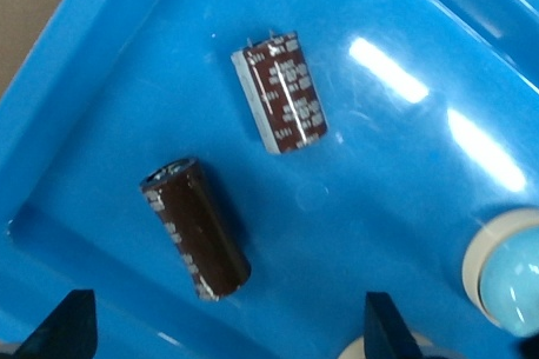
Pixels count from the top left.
(1) Wiping the photo from its right edge toward its left edge, which gets reached sooner, the dark brown capacitor at 195,227 or the printed capacitor at 280,91?
Solution: the printed capacitor
(2) Is the x-value of the dark brown capacitor at 195,227 larger than that of the printed capacitor at 280,91 in the image?
Solution: no
